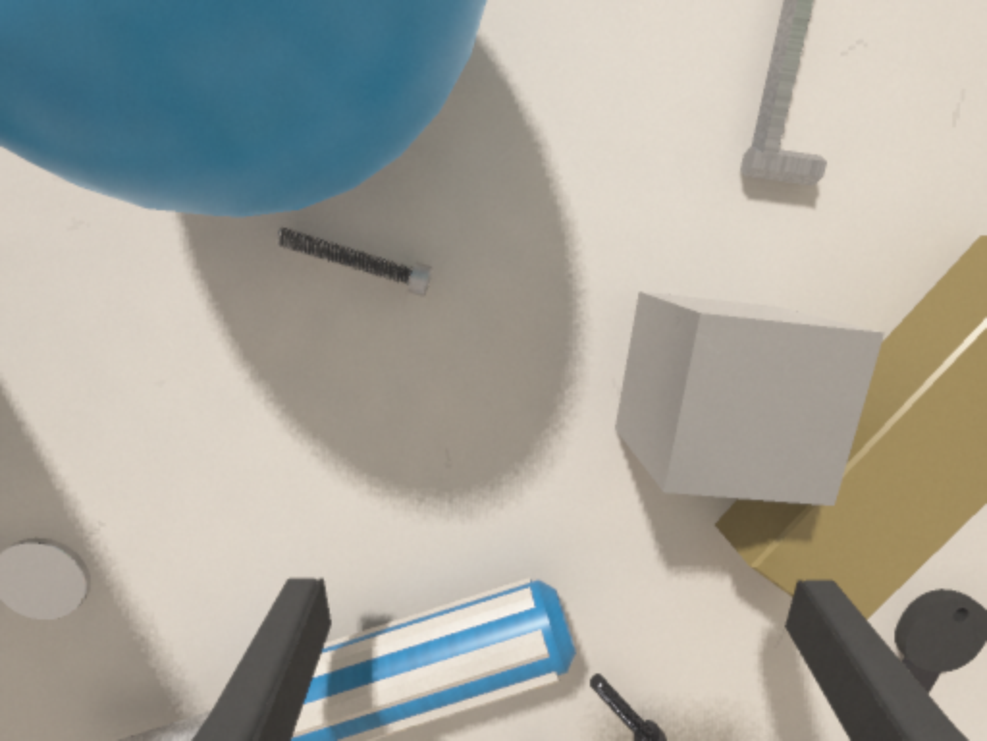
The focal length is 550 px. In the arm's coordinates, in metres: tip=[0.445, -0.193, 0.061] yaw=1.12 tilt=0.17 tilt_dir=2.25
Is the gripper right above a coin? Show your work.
Coin: pixel (43, 579)
Spot straight below the gripper: (540, 534)
Offset right in the picture ≈ -0.110 m
Offset up in the picture ≈ -0.005 m
Picture right, in the arm's axes = (cos(yaw), sin(yaw)) = (cos(1.12), sin(1.12)) = (0.436, 0.900)
Picture up, in the arm's axes = (-sin(yaw), cos(yaw)) = (-0.900, 0.436)
Move = offset right × picture right + offset up × picture up = -0.110 × (0.436, 0.900) + (-0.005) × (-0.900, 0.436) = (-0.043, -0.101) m
Goal = tip + move = (0.445, -0.193) + (-0.043, -0.101) = (0.402, -0.294) m
Distance to move = √((-0.043)² + (-0.101)²) = 0.110 m
Lined up (within 0.02 m)? 0.110 ≥ 0.02, so no
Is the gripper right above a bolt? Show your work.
Bolt: pixel (625, 711)
Spot straight below the gripper: (540, 534)
Offset right in the picture ≈ 0.021 m
Offset up in the picture ≈ -0.045 m
Picture right, in the arm's axes = (cos(yaw), sin(yaw)) = (cos(1.12), sin(1.12)) = (0.436, 0.900)
Picture up, in the arm's axes = (-sin(yaw), cos(yaw)) = (-0.900, 0.436)
Move = offset right × picture right + offset up × picture up = 0.021 × (0.436, 0.900) + (-0.045) × (-0.900, 0.436) = (0.050, -0.001) m
Goal = tip + move = (0.445, -0.193) + (0.050, -0.001) = (0.495, -0.194) m
Distance to move = √(0.050² + (-0.001)²) = 0.050 m
Lined up (within 0.02 m)? 0.050 ≥ 0.02, so no
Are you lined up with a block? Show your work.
Block: pixel (893, 458)
Spot straight below the gripper: (540, 534)
Offset right in the picture ≈ 0.067 m
Offset up in the picture ≈ 0.025 m
Picture right, in the arm's axes = (cos(yaw), sin(yaw)) = (cos(1.12), sin(1.12)) = (0.436, 0.900)
Picture up, in the arm's axes = (-sin(yaw), cos(yaw)) = (-0.900, 0.436)
Move = offset right × picture right + offset up × picture up = 0.067 × (0.436, 0.900) + 0.025 × (-0.900, 0.436) = (0.007, 0.071) m
Goal = tip + move = (0.445, -0.193) + (0.007, 0.071) = (0.452, -0.122) m
Distance to move = √(0.007² + 0.071²) = 0.071 m
Lined up (within 0.02 m)? 0.071 ≥ 0.02, so no
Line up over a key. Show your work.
Key: pixel (939, 633)
Spot straight below the gripper: (540, 534)
Offset right in the picture ≈ 0.100 m
Offset up in the picture ≈ -0.029 m
Picture right, in the arm's axes = (cos(yaw), sin(yaw)) = (cos(1.12), sin(1.12)) = (0.436, 0.900)
Picture up, in the arm's axes = (-sin(yaw), cos(yaw)) = (-0.900, 0.436)
Move = offset right × picture right + offset up × picture up = 0.100 × (0.436, 0.900) + (-0.029) × (-0.900, 0.436) = (0.070, 0.077) m
Goal = tip + move = (0.445, -0.193) + (0.070, 0.077) = (0.515, -0.116) m
Distance to move = √(0.070² + 0.077²) = 0.104 m
Lined up before the move (within 0.02 m)? 0.104 ≥ 0.02, so no
